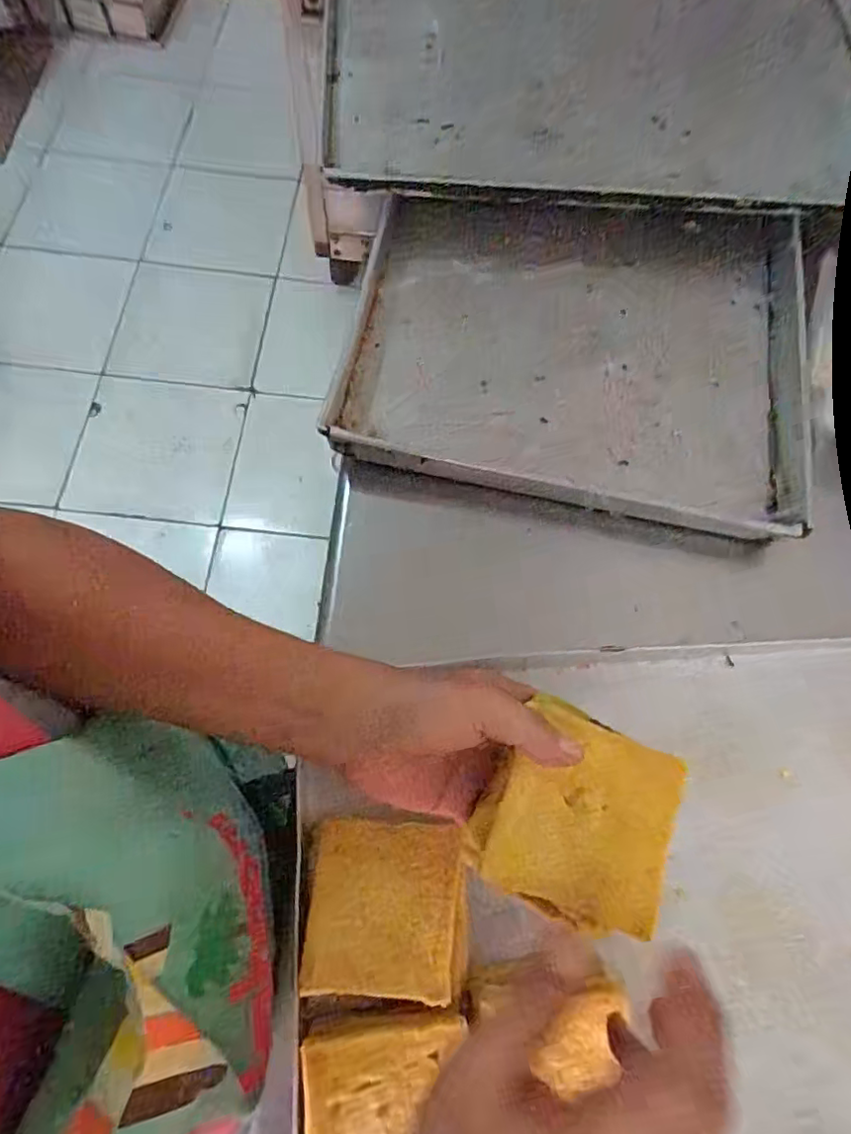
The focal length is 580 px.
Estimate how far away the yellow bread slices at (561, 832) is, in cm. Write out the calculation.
Endpoints: (472, 812), (660, 906)
Actual size ≈ 11.3 cm
Size in pixels = sqrt((660 - 472)^2 + (906 - 812)^2) = 210 px
Depth = focal length * actual size / size in pixels = 580 * 11.3 / 210 = 31.2 cm
